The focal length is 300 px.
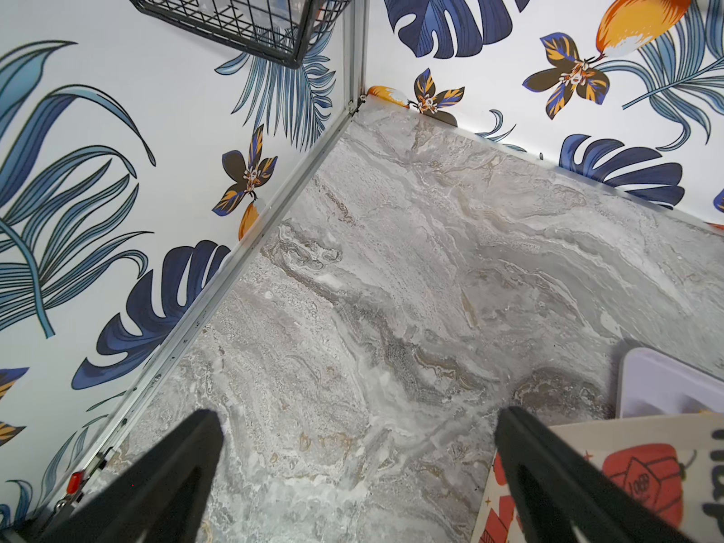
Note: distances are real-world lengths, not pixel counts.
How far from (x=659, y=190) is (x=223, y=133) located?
2.142ft

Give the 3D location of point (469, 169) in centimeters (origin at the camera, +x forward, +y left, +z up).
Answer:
(50.0, -17.9, 16.1)

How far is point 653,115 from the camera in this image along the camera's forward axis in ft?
1.360

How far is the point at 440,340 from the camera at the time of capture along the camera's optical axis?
1.269 ft

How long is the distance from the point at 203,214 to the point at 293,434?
0.875 feet

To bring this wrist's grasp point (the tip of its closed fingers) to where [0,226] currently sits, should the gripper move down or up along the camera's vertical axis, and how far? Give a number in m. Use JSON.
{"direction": "up", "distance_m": 0.074}

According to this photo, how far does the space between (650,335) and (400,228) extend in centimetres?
34.6

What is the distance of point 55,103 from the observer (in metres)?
0.199

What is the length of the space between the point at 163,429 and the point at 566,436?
0.385 metres

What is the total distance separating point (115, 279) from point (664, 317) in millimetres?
657

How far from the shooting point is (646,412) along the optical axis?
35.7cm

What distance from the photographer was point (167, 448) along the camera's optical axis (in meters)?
0.077

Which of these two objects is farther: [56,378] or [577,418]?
[577,418]

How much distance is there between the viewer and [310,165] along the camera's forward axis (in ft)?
1.681

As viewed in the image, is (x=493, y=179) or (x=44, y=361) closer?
(x=44, y=361)

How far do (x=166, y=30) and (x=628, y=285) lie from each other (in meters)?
0.599

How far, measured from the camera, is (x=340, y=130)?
529mm

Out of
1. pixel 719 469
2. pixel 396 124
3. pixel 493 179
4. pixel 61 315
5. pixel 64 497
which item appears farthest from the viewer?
pixel 396 124

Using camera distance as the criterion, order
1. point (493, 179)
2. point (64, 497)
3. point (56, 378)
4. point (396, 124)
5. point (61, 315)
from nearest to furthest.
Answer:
point (61, 315) → point (56, 378) → point (64, 497) → point (493, 179) → point (396, 124)

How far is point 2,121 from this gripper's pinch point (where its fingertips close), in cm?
26.9

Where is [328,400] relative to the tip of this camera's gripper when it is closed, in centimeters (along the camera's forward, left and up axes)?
(25.7, 3.8, -9.1)

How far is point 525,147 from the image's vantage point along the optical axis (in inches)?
20.95

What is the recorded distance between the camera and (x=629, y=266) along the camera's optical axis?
0.437 metres

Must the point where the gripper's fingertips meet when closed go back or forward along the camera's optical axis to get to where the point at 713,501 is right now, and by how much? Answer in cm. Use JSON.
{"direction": "forward", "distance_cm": 3.5}

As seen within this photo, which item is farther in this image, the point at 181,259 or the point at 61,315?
the point at 181,259

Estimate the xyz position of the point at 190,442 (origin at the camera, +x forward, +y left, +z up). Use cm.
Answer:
(8.3, 4.6, -4.2)

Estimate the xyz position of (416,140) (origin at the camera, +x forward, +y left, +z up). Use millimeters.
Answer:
(523, -95, 218)
